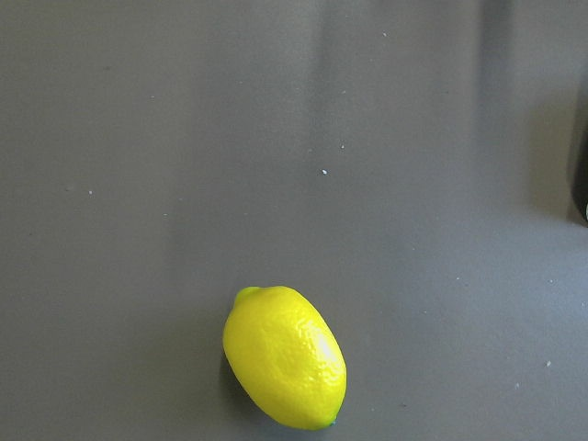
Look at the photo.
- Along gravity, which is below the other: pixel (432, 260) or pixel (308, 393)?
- Pixel (432, 260) is lower.
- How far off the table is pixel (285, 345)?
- Its height is 6.1 centimetres.
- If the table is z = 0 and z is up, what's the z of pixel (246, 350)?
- It's 5.7 centimetres up.
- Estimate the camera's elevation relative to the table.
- The camera is at 30.0 centimetres.
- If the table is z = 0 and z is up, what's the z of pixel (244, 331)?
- It's 5.6 centimetres up.
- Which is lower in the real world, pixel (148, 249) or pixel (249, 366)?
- Pixel (148, 249) is lower.
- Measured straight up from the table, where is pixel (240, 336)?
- It's 5.4 centimetres up.
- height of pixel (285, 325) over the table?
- It's 6.0 centimetres up.
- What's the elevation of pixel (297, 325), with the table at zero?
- It's 5.9 centimetres up.
